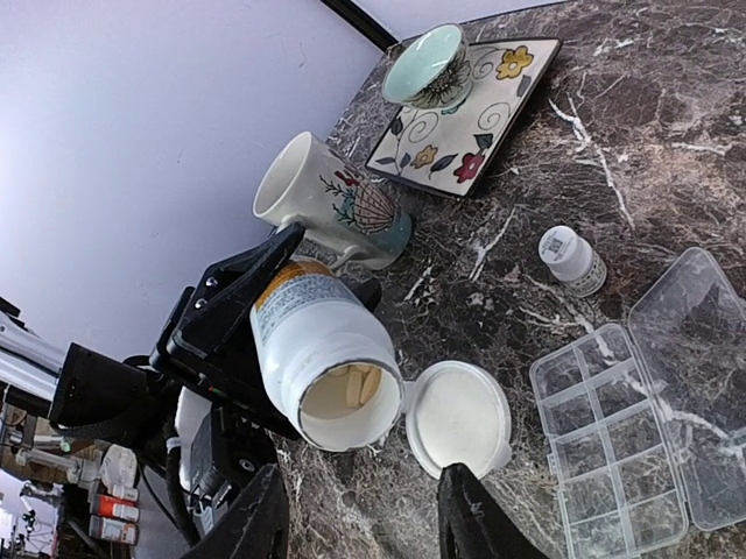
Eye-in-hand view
Question: Going to the white labelled pill bottle at (311, 326) after the small white-capped bottle at (576, 264), would the gripper head right or left?
Answer: Left

Question: Suppose the white labelled pill bottle at (311, 326) is moved to where the small white-capped bottle at (576, 264) now sits. Which way does it go in the image, right or left?
Answer: Right

